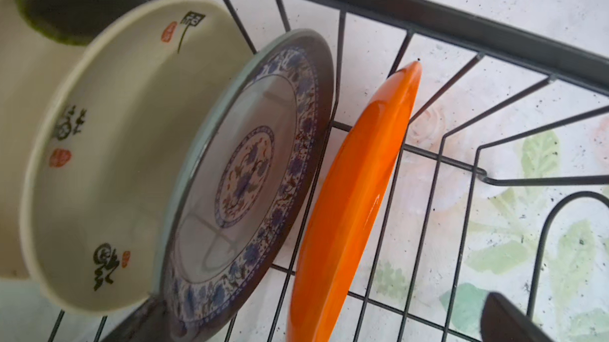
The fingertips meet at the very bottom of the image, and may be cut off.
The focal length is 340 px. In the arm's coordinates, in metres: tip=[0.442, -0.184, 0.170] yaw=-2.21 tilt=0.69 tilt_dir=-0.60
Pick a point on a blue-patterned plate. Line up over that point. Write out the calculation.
Blue-patterned plate: at (244, 181)
Going straight down, the gripper lands at: (327, 292)
Offset right in the picture ≈ -0.043 m
Offset up in the picture ≈ 0.041 m
Picture right, in the arm's axes = (cos(yaw), sin(yaw)) = (cos(-2.21), sin(-2.21)) = (-0.597, -0.803)
Picture up, in the arm's axes = (-sin(yaw), cos(yaw)) = (0.803, -0.597)
Move = offset right · picture right + offset up · picture up = -0.043 · (-0.597, -0.803) + 0.041 · (0.803, -0.597) = (0.059, 0.010) m
Target = tip + move = (0.442, -0.184) + (0.059, 0.010) = (0.501, -0.174) m
Length of the move = √(0.059² + 0.010²) = 0.060 m
Lined up before moving (within 0.02 m)? 0.060 ≥ 0.02, so no
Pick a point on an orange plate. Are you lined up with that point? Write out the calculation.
Orange plate: at (354, 186)
Going straight down, the gripper lands at: (327, 292)
Offset right in the picture ≈ 0.011 m
Offset up in the picture ≈ 0.036 m
Picture right, in the arm's axes = (cos(yaw), sin(yaw)) = (cos(-2.21), sin(-2.21)) = (-0.597, -0.803)
Picture up, in the arm's axes = (-sin(yaw), cos(yaw)) = (0.803, -0.597)
Move = offset right · picture right + offset up · picture up = 0.011 · (-0.597, -0.803) + 0.036 · (0.803, -0.597) = (0.022, -0.030) m
Target = tip + move = (0.442, -0.184) + (0.022, -0.030) = (0.464, -0.214) m
Length of the move = √(0.022² + (-0.030)²) = 0.037 m
Lined up (within 0.02 m)? 0.037 ≥ 0.02, so no
